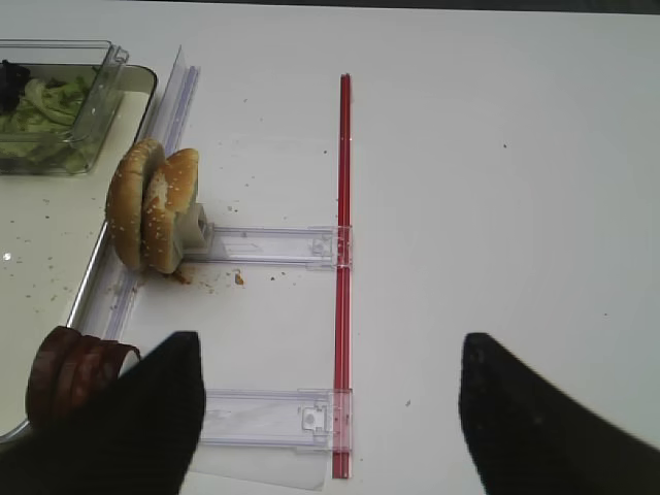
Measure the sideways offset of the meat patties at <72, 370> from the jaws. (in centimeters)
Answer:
left by 14.2 centimeters
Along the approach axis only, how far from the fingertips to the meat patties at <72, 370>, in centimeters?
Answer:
13.4 centimeters
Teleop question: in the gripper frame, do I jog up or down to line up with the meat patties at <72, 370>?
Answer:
down
